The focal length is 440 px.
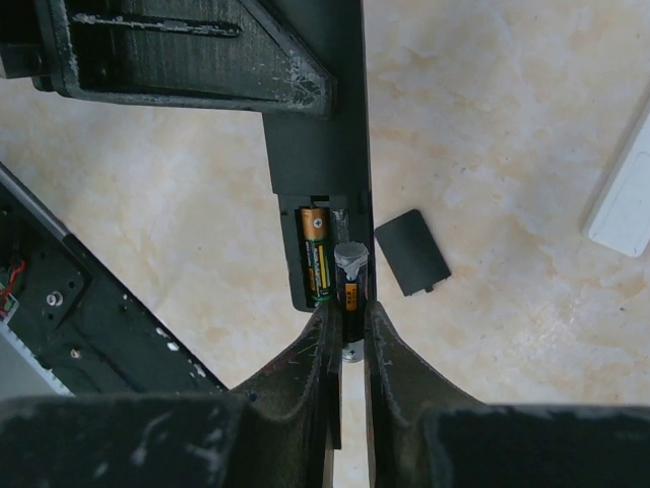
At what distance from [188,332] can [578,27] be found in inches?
14.95

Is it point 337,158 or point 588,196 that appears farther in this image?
point 588,196

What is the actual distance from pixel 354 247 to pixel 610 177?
0.737 ft

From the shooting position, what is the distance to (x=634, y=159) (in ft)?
0.834

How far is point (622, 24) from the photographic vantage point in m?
0.267

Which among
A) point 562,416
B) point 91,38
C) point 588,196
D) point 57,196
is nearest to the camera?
point 562,416

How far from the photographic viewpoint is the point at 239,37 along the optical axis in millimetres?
138

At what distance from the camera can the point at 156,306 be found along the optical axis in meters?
0.401

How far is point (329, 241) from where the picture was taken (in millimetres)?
177

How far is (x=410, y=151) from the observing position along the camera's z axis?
318mm

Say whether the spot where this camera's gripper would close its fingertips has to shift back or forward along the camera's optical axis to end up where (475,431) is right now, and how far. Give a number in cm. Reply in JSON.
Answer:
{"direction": "back", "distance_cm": 11.7}

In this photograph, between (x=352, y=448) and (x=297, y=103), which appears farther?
(x=352, y=448)

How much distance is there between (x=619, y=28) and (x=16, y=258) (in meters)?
0.524

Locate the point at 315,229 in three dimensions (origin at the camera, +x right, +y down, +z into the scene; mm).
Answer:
(-3, -6, 174)

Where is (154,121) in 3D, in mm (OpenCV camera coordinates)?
(-143, -104, 385)

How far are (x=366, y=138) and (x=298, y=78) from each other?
0.033 meters

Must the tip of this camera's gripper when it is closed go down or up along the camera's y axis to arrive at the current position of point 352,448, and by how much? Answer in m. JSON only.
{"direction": "down", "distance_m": 0.144}

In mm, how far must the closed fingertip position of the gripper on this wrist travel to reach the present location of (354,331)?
12

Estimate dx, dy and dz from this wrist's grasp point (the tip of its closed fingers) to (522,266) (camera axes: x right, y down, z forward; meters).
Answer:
(0.130, -0.005, 0.151)

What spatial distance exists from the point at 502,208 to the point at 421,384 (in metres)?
0.253

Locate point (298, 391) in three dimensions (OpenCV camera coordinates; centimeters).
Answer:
(-0.4, 2.5, 7.5)

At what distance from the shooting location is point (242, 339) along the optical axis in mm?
377

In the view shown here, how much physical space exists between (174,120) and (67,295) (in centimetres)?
18.9

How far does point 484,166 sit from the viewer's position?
302 millimetres

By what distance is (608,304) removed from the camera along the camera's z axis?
0.930 ft

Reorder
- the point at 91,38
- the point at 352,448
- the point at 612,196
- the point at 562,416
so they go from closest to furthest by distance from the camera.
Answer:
the point at 562,416
the point at 91,38
the point at 612,196
the point at 352,448

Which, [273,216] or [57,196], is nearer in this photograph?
[273,216]
